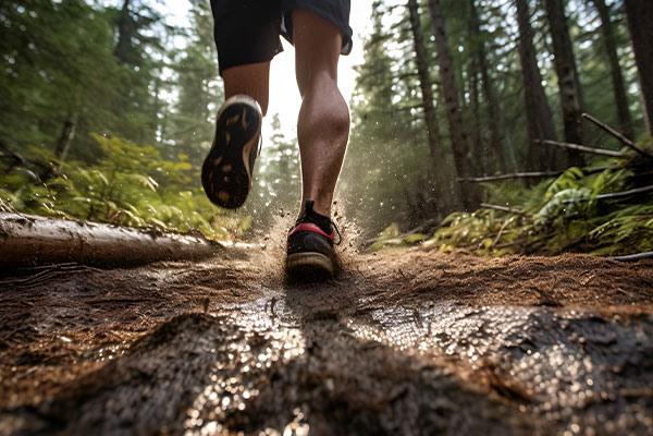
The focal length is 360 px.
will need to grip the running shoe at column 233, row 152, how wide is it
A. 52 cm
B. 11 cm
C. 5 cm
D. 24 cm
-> B
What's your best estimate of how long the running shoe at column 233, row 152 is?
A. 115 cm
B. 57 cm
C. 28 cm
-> C
